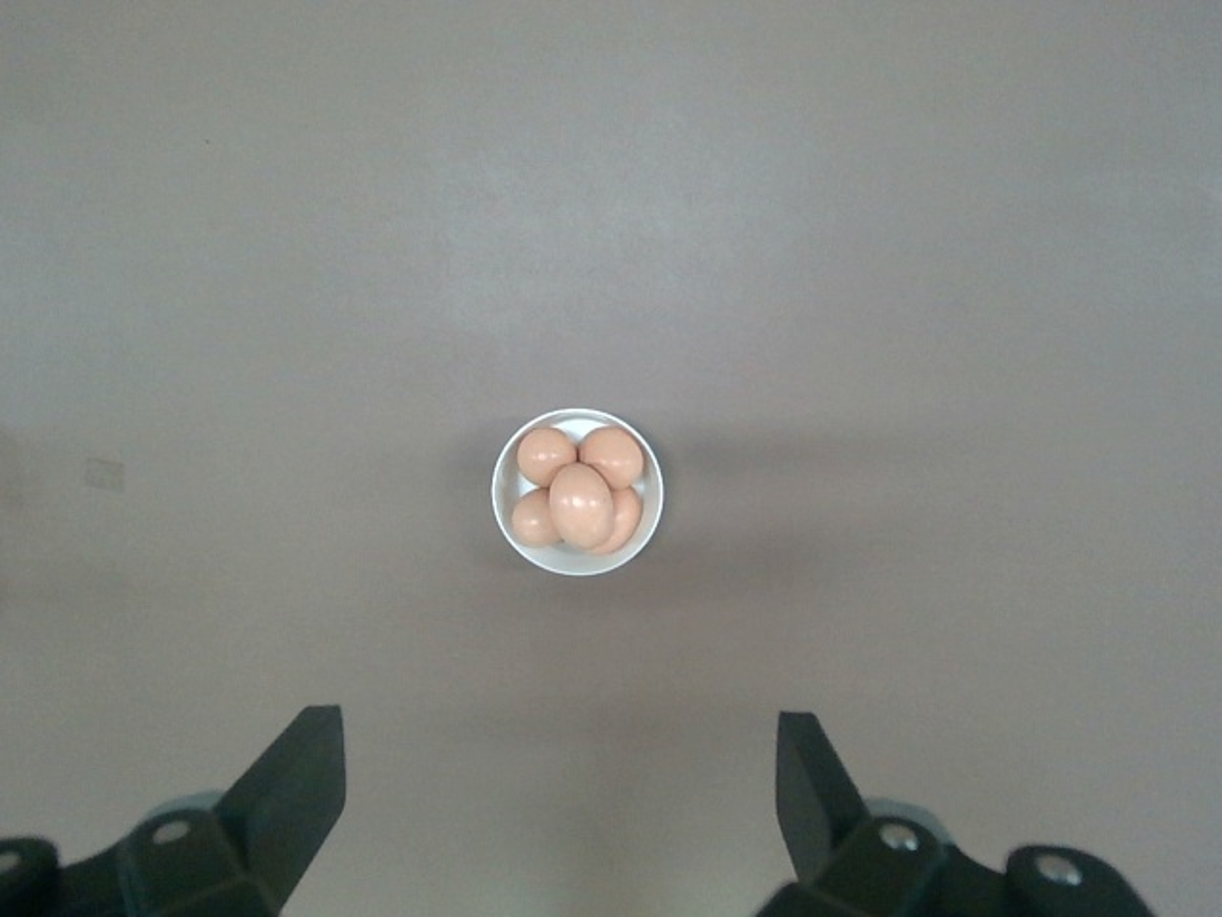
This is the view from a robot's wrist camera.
Question: Quick check: the orange-brown egg seen at (545, 449) wider than 6 cm? (Y/N)
Answer: N.

Question: In the real world, how wide is the bowl seen at (562, 558) in cm?
Answer: 12.1 cm.

Question: Depth to the orange-brown egg seen at (545, 449), please. Answer in cm.
Answer: 50.5 cm.

